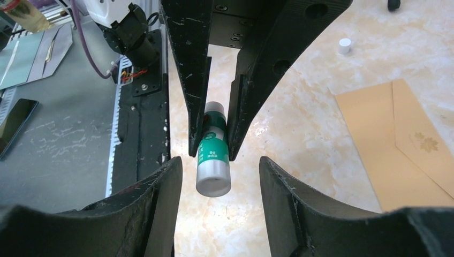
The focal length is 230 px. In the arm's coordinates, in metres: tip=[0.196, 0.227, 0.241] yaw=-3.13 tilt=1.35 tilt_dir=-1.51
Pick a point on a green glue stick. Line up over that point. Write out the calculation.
Green glue stick: pixel (213, 184)
Spot straight below the gripper: (220, 162)
Gap right in the image ≈ 0.001 m
Gap up in the image ≈ -0.018 m
Image right, in the arm's axes = (cos(yaw), sin(yaw)) = (cos(-3.13), sin(-3.13)) = (-1.000, -0.012)
Image up, in the arm's axes = (-sin(yaw), cos(yaw)) = (0.012, -1.000)
Move = gap right × image right + gap up × image up = 0.001 × (-1.000, -0.012) + (-0.018) × (0.012, -1.000) = (-0.001, 0.018) m
New position = tip + move = (0.196, 0.227) + (-0.001, 0.018) = (0.195, 0.245) m
Distance to move = √((-0.001)² + 0.018²) = 0.018 m
Lined up before the move (within 0.02 m)? 0.018 < 0.02, so yes
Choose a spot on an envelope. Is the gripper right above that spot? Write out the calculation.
Envelope: pixel (407, 159)
Spot straight below the gripper: (220, 162)
Gap right in the image ≈ 0.217 m
Gap up in the image ≈ 0.062 m
Image right, in the arm's axes = (cos(yaw), sin(yaw)) = (cos(-3.13), sin(-3.13)) = (-1.000, -0.012)
Image up, in the arm's axes = (-sin(yaw), cos(yaw)) = (0.012, -1.000)
Move = gap right × image right + gap up × image up = 0.217 × (-1.000, -0.012) + 0.062 × (0.012, -1.000) = (-0.216, -0.065) m
New position = tip + move = (0.196, 0.227) + (-0.216, -0.065) = (-0.020, 0.162) m
Distance to move = √((-0.216)² + (-0.065)²) = 0.226 m
Lined up (within 0.02 m)? 0.226 ≥ 0.02, so no
